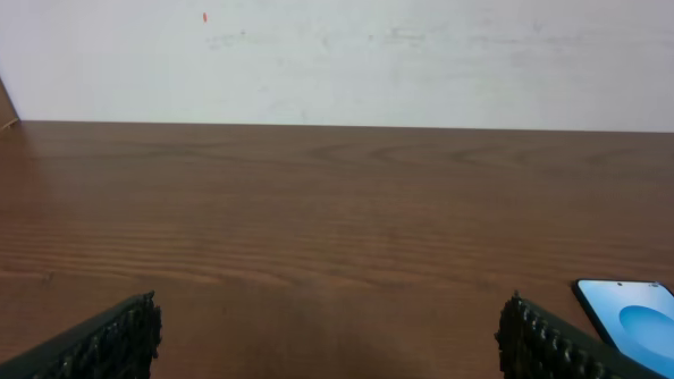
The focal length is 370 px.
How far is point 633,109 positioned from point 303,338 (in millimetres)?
648

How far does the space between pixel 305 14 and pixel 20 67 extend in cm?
47.0

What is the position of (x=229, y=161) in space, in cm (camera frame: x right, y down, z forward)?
(-14.9, -3.9, 51.1)

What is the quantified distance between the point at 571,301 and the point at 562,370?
11.46 inches

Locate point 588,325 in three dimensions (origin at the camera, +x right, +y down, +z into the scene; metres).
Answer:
(0.198, 0.107, 0.291)

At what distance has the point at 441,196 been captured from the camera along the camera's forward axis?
442 millimetres

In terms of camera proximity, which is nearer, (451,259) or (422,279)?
(422,279)

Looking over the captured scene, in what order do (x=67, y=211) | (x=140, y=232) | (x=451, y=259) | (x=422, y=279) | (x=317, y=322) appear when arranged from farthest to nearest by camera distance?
1. (x=67, y=211)
2. (x=140, y=232)
3. (x=451, y=259)
4. (x=422, y=279)
5. (x=317, y=322)

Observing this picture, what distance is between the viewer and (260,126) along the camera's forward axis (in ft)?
2.009

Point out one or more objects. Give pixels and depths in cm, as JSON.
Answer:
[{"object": "pale wall", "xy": [330, 49], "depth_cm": 55.6}, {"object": "phone", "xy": [635, 320], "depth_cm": 28.7}]

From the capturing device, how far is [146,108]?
610 millimetres

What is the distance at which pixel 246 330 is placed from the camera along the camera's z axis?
11.16 inches

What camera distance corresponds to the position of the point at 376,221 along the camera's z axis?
400 millimetres

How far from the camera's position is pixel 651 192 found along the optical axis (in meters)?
0.454

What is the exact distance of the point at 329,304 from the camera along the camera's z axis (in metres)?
0.306

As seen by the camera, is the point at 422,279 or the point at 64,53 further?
the point at 64,53

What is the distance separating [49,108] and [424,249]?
65.8 centimetres

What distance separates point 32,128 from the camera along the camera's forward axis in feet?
1.960
